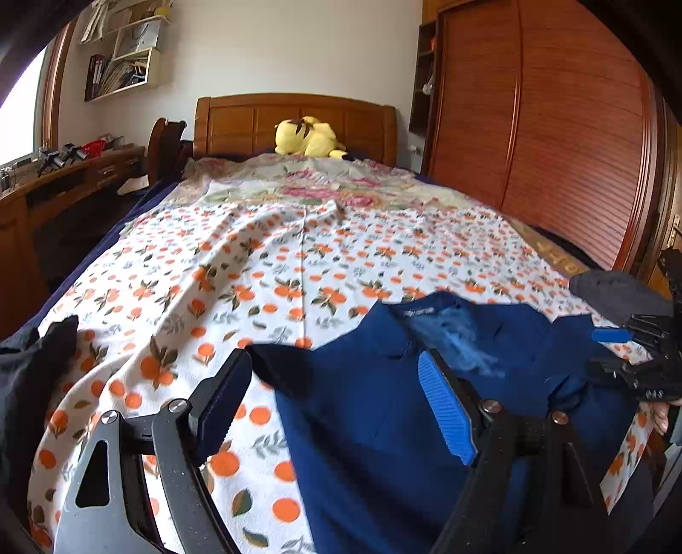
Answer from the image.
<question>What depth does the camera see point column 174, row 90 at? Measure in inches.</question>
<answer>47.5 in</answer>
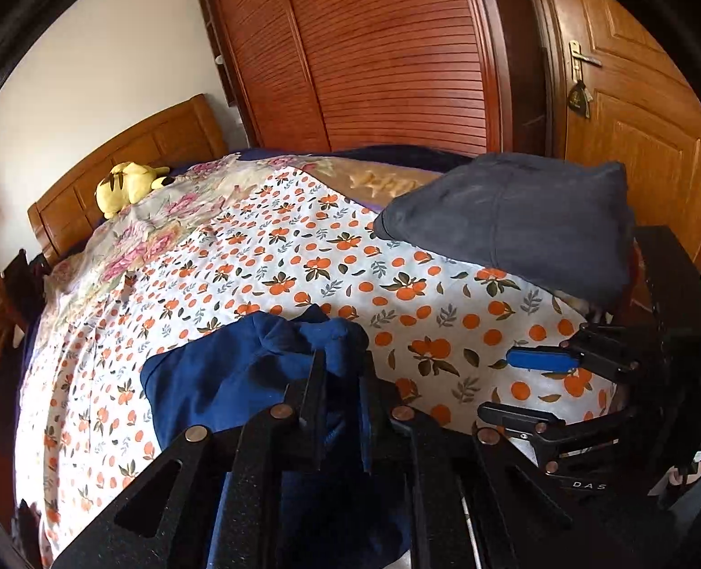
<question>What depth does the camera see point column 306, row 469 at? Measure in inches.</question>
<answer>2.7 in</answer>
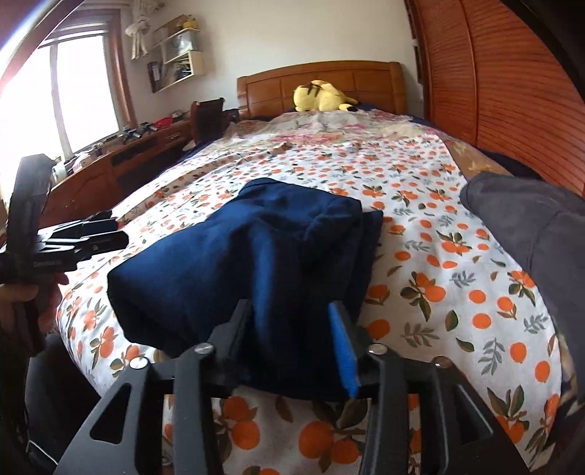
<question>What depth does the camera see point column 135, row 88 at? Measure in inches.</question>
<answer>53.3 in</answer>
